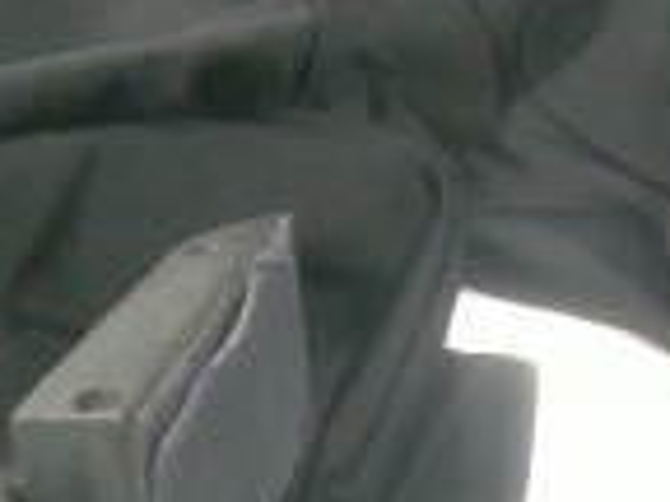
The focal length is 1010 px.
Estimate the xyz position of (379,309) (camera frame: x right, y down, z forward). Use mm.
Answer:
(8, 9, 164)

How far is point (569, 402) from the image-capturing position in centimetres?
16.3

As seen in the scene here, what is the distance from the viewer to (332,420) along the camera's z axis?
154mm

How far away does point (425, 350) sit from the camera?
0.163m

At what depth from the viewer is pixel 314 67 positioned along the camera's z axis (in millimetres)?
182

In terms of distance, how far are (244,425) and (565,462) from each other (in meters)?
0.088

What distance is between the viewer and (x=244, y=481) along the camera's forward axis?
0.083 metres

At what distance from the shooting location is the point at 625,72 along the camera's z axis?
0.204 metres

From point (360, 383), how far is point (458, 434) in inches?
0.69

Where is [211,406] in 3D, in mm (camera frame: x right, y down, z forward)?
(-8, 11, 76)

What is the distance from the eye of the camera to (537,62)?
20.2 centimetres

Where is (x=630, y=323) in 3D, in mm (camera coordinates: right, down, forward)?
(51, 13, 170)

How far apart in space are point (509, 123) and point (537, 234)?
2.7 cm

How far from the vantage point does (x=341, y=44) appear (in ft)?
0.608

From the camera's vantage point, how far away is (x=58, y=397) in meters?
0.069
